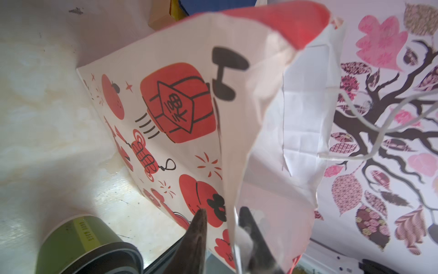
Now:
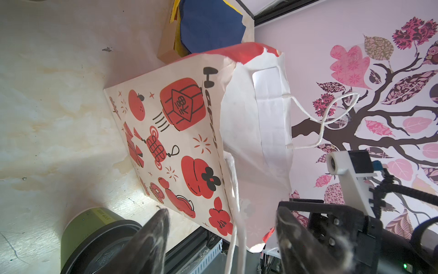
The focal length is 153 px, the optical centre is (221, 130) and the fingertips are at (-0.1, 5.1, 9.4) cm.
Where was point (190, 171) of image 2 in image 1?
[191, 192]
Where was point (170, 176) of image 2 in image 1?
[166, 191]
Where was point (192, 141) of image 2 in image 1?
[195, 159]
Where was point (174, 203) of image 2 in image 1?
[172, 216]
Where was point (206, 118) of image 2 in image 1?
[215, 134]
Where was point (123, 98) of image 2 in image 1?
[97, 84]
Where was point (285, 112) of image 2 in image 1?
[325, 113]
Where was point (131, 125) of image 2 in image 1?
[111, 121]
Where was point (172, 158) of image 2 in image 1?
[167, 173]
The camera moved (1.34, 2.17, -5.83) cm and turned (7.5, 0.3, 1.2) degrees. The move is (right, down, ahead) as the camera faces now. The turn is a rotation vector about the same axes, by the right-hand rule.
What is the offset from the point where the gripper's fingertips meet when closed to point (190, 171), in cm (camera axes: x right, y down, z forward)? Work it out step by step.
Match in image 1: (191, 192)
Lens distortion: small
Without the rotation = (191, 192) rotated by (-7.5, -0.3, -1.2) degrees = (190, 218)
Parallax in y = 218 - 171 = 47 px
Pixels from centre = 218 - 130 = 88 px
Depth = (focal length * move down - pixels from centre * move ahead) / parallax = (153 * 2.17 - 88 * (-5.83)) / 47 = (332.01 - (-513.04)) / 47 = 845.05 / 47 = 18.0 cm
Right of the camera ~ -3.7 cm
Down from the camera ~ 4.4 cm
Offset = (right, down, depth) - fingertips = (-3.7, 4.4, 18.0) - (-0.1, 5.1, 9.4) = (-3.6, -0.7, 8.6) cm
Between the fingers? no
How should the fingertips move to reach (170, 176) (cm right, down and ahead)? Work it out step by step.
Match in image 1: (166, 191)
Lens distortion: small
Without the rotation = (166, 191) rotated by (-7.5, -0.3, -1.2) degrees = (163, 217)
Parallax in y = 217 - 176 = 41 px
Pixels from centre = 217 - 130 = 87 px
Depth = (focal length * move down - pixels from centre * move ahead) / parallax = (153 * 2.17 - 87 * (-5.83)) / 41 = (332.01 - (-507.21)) / 41 = 839.22 / 41 = 20.5 cm
Right of the camera ~ -6.8 cm
Down from the camera ~ 5.7 cm
Offset = (right, down, depth) - fingertips = (-6.8, 5.7, 20.5) - (-0.1, 5.1, 9.4) = (-6.7, 0.6, 11.1) cm
Between the fingers? no
